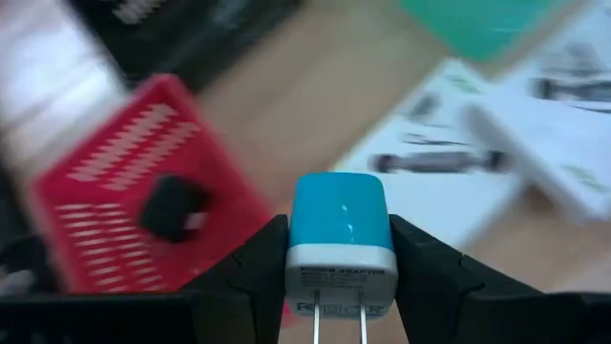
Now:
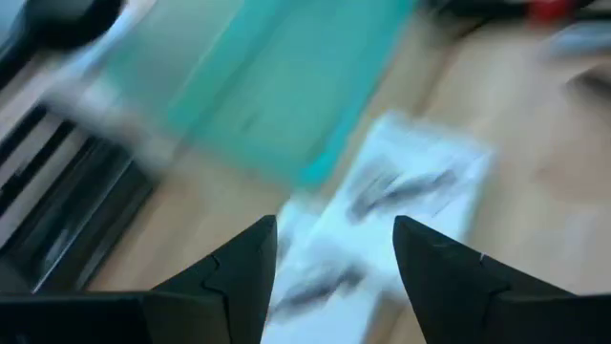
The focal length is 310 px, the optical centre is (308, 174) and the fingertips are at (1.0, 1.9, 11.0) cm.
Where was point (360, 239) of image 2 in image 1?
[536, 125]
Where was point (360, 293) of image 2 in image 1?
[500, 177]
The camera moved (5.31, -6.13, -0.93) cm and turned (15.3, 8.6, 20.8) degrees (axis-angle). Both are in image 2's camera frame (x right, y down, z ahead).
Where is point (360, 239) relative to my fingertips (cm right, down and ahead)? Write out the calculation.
Match in image 1: (536, 125)
Lens distortion: small
Corrected for the turn = (536, 125) rotated by (-15.3, -8.6, -20.8) degrees = (452, 146)
Parallax in y = 146 − 239 = -93 px
Pixels from centre = 146 − 174 = -28 px
Depth = (focal length × move down − pixels from centre × move ahead) ÷ parallax = (310 × (-6.13) − (-28) × (-0.93)) ÷ (-93) = (-1900.3 − 26.04) ÷ (-93) = -1926.34 ÷ (-93) = 20.7 cm
Right of the camera = (x − centre x) × depth ÷ focal length = (360 − 308) × 20.7 ÷ 310 = 3.5 cm
Down from the camera = (y − centre y) × depth ÷ focal length = (239 − 174) × 20.7 ÷ 310 = 4.3 cm
Offset = (right, down, depth) − fingertips = (3.5, 4.3, 20.7) − (1.0, 1.9, 11.0) = (2.5, 2.4, 9.7) cm
Between the fingers? no
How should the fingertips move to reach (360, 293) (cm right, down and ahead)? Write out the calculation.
Match in image 1: (500, 177)
Lens distortion: small
Corrected for the turn = (500, 177) rotated by (-15.3, -8.6, -20.8) degrees = (447, 200)
Parallax in y = 200 − 293 = -93 px
Pixels from centre = 200 − 174 = 26 px
Depth = (focal length × move down − pixels from centre × move ahead) ÷ parallax = (310 × (-6.13) − 26 × (-0.93)) ÷ (-93) = (-1900.3 − (-24.18)) ÷ (-93) = -1876.12 ÷ (-93) = 20.2 cm
Right of the camera = (x − centre x) × depth ÷ focal length = (360 − 308) × 20.2 ÷ 310 = 3.4 cm
Down from the camera = (y − centre y) × depth ÷ focal length = (293 − 174) × 20.2 ÷ 310 = 7.8 cm
Offset = (right, down, depth) − fingertips = (3.4, 7.8, 20.2) − (1.0, 1.9, 11.0) = (2.4, 5.9, 9.2) cm
Between the fingers? no
